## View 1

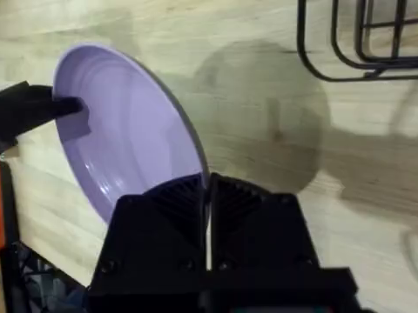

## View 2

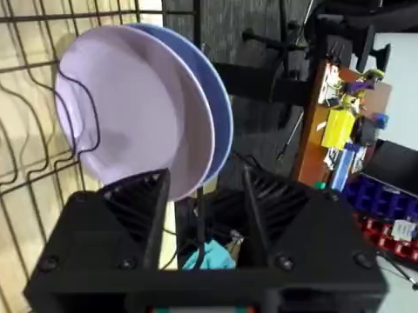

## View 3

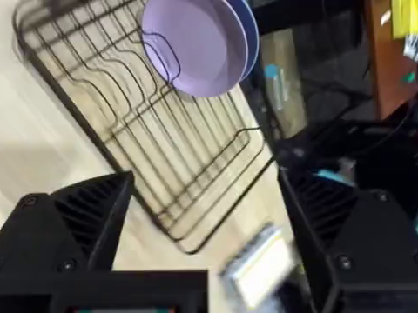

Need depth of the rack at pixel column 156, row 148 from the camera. 55.0 cm
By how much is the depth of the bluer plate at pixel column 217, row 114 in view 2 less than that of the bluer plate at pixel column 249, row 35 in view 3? 16.6 cm
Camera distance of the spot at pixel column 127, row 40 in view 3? 49.8 cm
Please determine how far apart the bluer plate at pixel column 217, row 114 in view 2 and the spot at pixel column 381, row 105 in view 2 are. 228.1 cm
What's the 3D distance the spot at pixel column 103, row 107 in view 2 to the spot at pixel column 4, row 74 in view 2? 9.2 cm
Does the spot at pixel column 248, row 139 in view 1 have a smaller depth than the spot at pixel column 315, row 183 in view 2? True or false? true
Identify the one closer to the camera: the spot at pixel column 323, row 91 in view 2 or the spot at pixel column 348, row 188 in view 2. the spot at pixel column 323, row 91 in view 2
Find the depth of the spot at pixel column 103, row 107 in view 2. 33.4 cm
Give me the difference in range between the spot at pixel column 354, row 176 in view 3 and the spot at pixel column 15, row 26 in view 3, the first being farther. 196.2 cm
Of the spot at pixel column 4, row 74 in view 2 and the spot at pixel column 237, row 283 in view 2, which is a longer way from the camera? the spot at pixel column 4, row 74 in view 2
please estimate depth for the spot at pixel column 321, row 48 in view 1 29.4 cm
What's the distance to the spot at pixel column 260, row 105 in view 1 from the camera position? 34.0 cm
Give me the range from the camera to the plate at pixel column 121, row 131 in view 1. 26.2 cm
